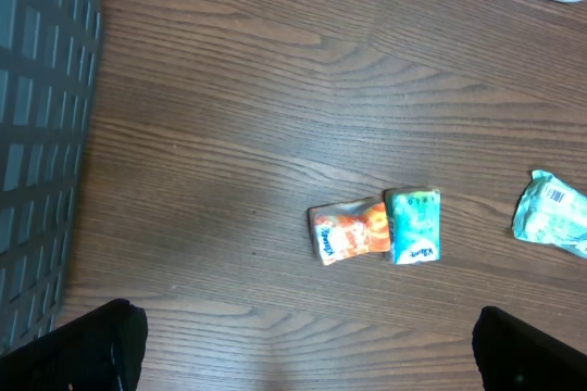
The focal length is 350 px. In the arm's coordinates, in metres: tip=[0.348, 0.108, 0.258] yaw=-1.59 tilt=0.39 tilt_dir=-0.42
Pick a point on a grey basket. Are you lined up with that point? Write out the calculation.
Grey basket: pixel (27, 39)
Going straight down, the gripper lands at: (263, 203)
Gap right in the image ≈ -0.130 m
Gap up in the image ≈ 0.106 m
Image right, in the arm's axes = (cos(yaw), sin(yaw)) = (cos(-1.59), sin(-1.59)) = (-0.019, -1.000)
Image up, in the arm's axes = (-sin(yaw), cos(yaw)) = (1.000, -0.019)
Move = gap right × image right + gap up × image up = -0.130 × (-0.019, -1.000) + 0.106 × (1.000, -0.019) = (0.108, 0.128) m
Target = tip + move = (0.348, 0.108) + (0.108, 0.128) = (0.456, 0.236) m
Length of the move = √(0.108² + 0.128²) = 0.167 m
Lined up (within 0.02 m)? 0.167 ≥ 0.02, so no
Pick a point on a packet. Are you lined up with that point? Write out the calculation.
Packet: pixel (566, 221)
Going straight down, the gripper lands at: (263, 203)
Gap right in the image ≈ 0.323 m
Gap up in the image ≈ -0.019 m
Image right, in the arm's axes = (cos(yaw), sin(yaw)) = (cos(-1.59), sin(-1.59)) = (-0.019, -1.000)
Image up, in the arm's axes = (-sin(yaw), cos(yaw)) = (1.000, -0.019)
Move = gap right × image right + gap up × image up = 0.323 × (-0.019, -1.000) + (-0.019) × (1.000, -0.019) = (-0.025, -0.323) m
Target = tip + move = (0.348, 0.108) + (-0.025, -0.323) = (0.323, -0.215) m
Length of the move = √((-0.025)² + (-0.323)²) = 0.324 m
Lined up (within 0.02 m)? 0.324 ≥ 0.02, so no
